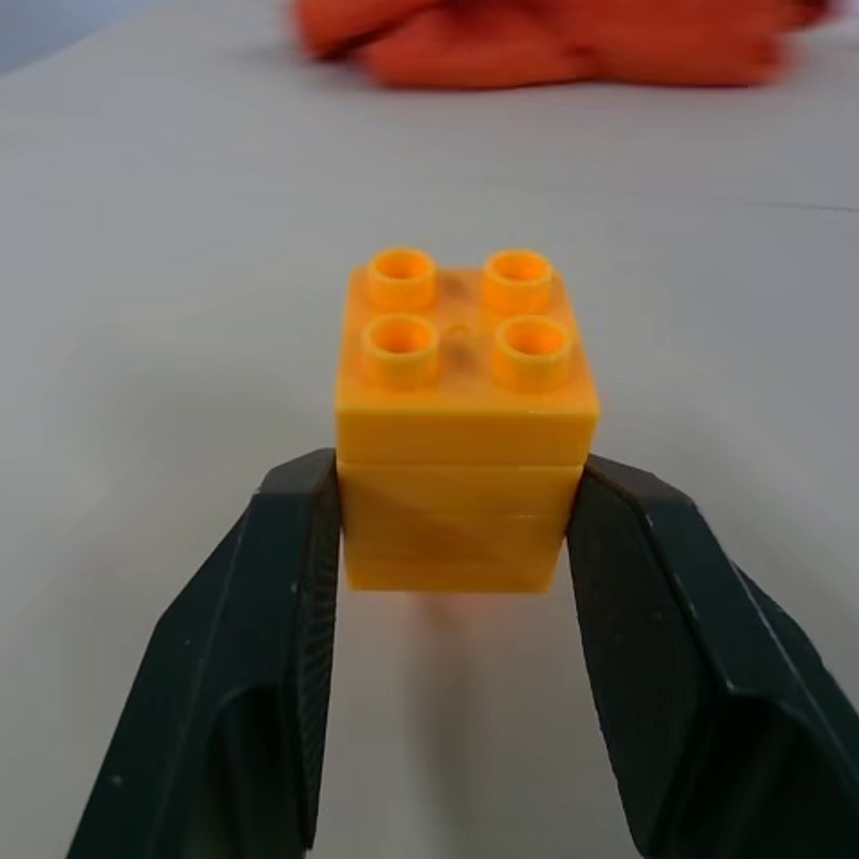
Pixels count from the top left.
length of the yellow-orange cube (cm) = 4.6
depth at the yellow-orange cube (cm) = 8.4
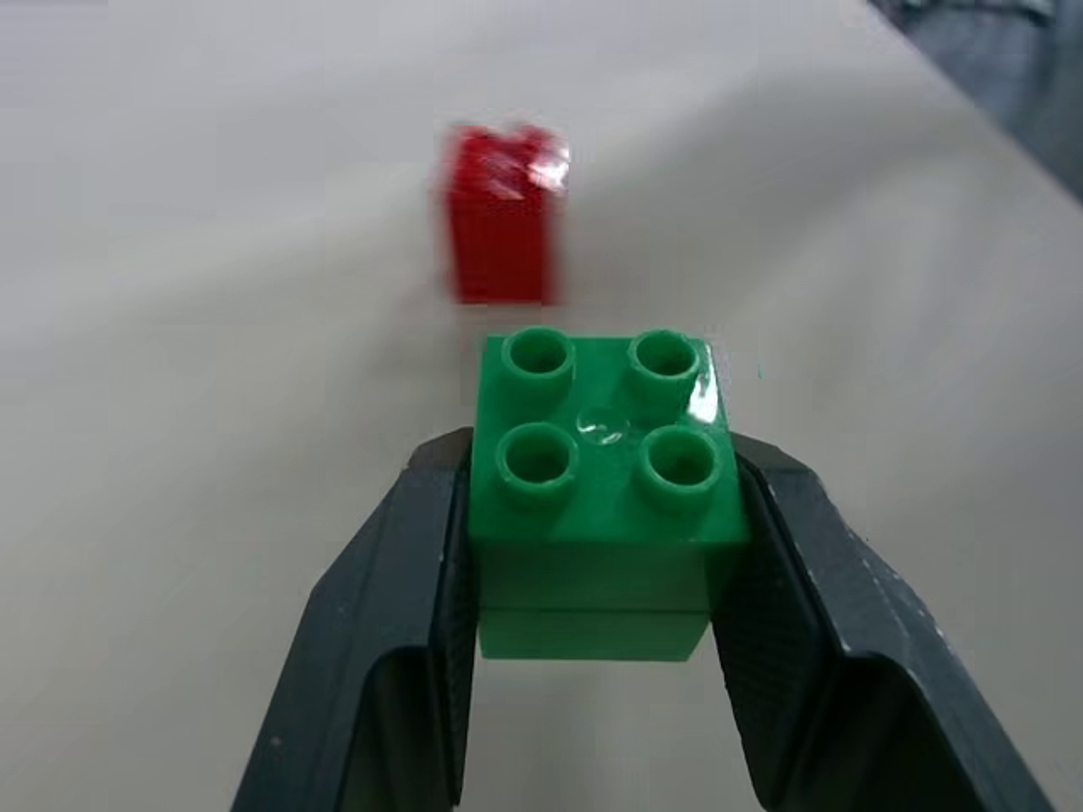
length of the green cube at <596, 491> (cm) = 4.5
depth at the red cube at <501, 212> (cm) = 17.9
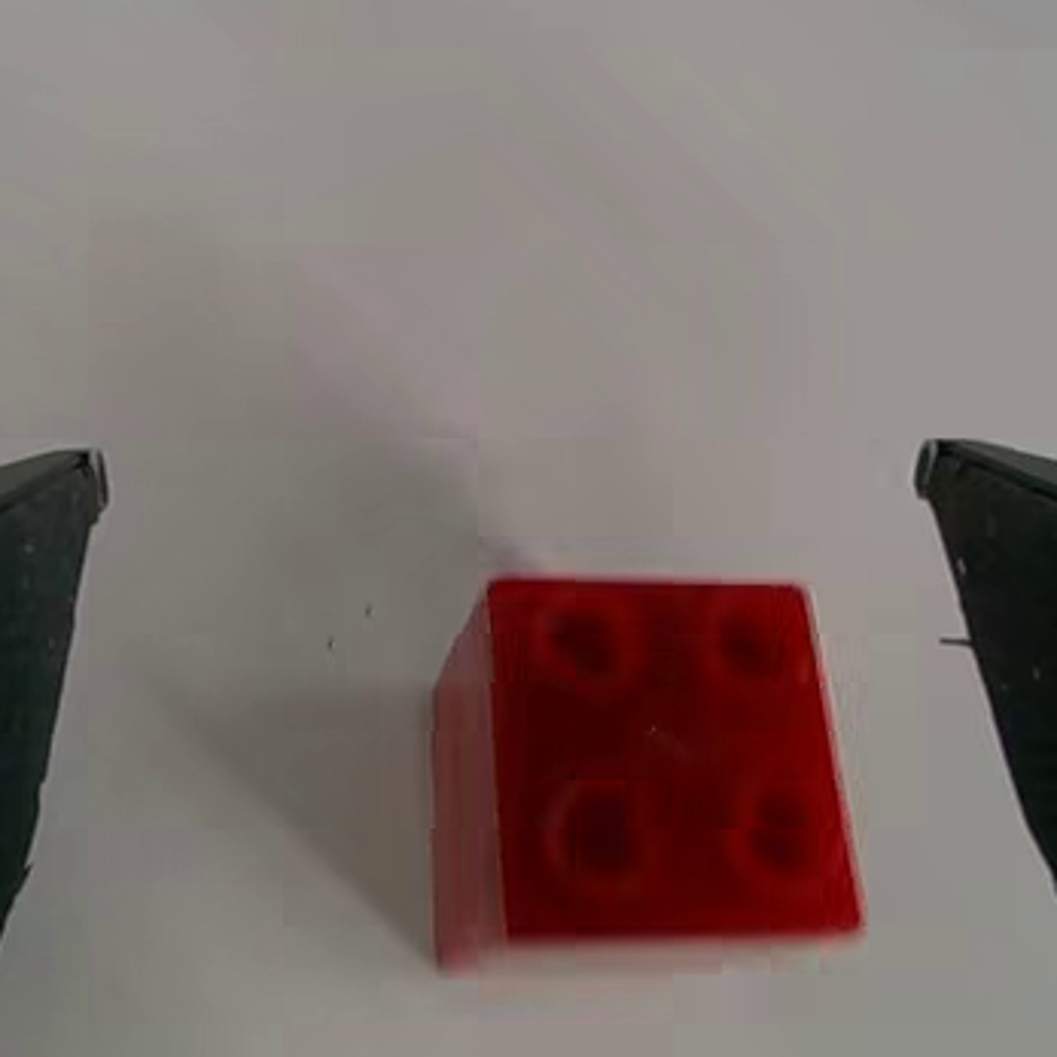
depth at the red cube (cm) = 10.4
